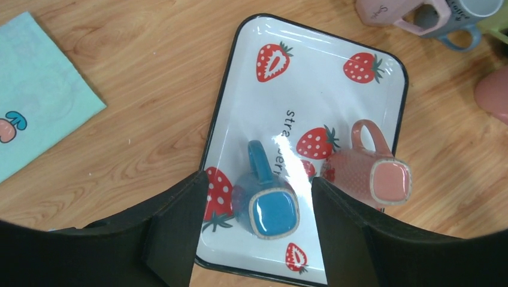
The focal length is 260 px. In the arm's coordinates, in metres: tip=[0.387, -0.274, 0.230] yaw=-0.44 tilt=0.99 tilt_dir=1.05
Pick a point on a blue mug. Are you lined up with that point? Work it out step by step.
Blue mug: pixel (263, 195)
Spot straight below the gripper: (240, 176)
Gap right in the image ≈ 0.020 m
Gap up in the image ≈ -0.018 m
Image right, in the arm's axes = (cos(yaw), sin(yaw)) = (cos(-0.44), sin(-0.44)) = (0.905, -0.426)
Image up, in the arm's axes = (-sin(yaw), cos(yaw)) = (0.426, 0.905)
Move = gap right × image right + gap up × image up = 0.020 × (0.905, -0.426) + (-0.018) × (0.426, 0.905) = (0.010, -0.025) m
Goal = tip + move = (0.387, -0.274) + (0.010, -0.025) = (0.397, -0.299) m
Length of the move = √(0.010² + (-0.025)²) = 0.027 m
Lined up (within 0.02 m)? 0.027 ≥ 0.02, so no
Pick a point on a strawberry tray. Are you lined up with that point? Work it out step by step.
Strawberry tray: pixel (309, 82)
Spot straight below the gripper: (240, 176)
Gap right in the image ≈ 0.097 m
Gap up in the image ≈ 0.139 m
Image right, in the arm's axes = (cos(yaw), sin(yaw)) = (cos(-0.44), sin(-0.44)) = (0.905, -0.426)
Image up, in the arm's axes = (-sin(yaw), cos(yaw)) = (0.426, 0.905)
Move = gap right × image right + gap up × image up = 0.097 × (0.905, -0.426) + 0.139 × (0.426, 0.905) = (0.147, 0.084) m
Goal = tip + move = (0.387, -0.274) + (0.147, 0.084) = (0.534, -0.190) m
Length of the move = √(0.147² + 0.084²) = 0.169 m
Lined up (within 0.02 m)? 0.169 ≥ 0.02, so no
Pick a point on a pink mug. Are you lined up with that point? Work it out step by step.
Pink mug: pixel (369, 174)
Spot straight below the gripper: (240, 176)
Gap right in the image ≈ 0.133 m
Gap up in the image ≈ 0.005 m
Image right, in the arm's axes = (cos(yaw), sin(yaw)) = (cos(-0.44), sin(-0.44)) = (0.905, -0.426)
Image up, in the arm's axes = (-sin(yaw), cos(yaw)) = (0.426, 0.905)
Move = gap right × image right + gap up × image up = 0.133 × (0.905, -0.426) + 0.005 × (0.426, 0.905) = (0.122, -0.052) m
Goal = tip + move = (0.387, -0.274) + (0.122, -0.052) = (0.509, -0.326) m
Length of the move = √(0.122² + (-0.052)²) = 0.133 m
Lined up (within 0.02 m)? 0.133 ≥ 0.02, so no
